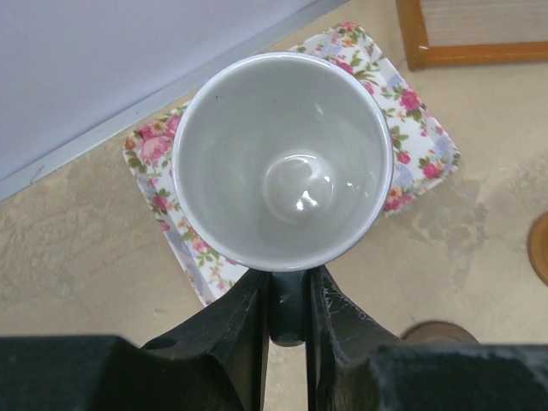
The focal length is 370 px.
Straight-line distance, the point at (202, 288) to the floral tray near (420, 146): 0.265 m.
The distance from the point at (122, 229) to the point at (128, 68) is 0.169 m.
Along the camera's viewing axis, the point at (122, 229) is 0.383 m out.
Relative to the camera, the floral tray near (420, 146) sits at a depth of 0.379 m.
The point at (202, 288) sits 0.349 m from the camera.
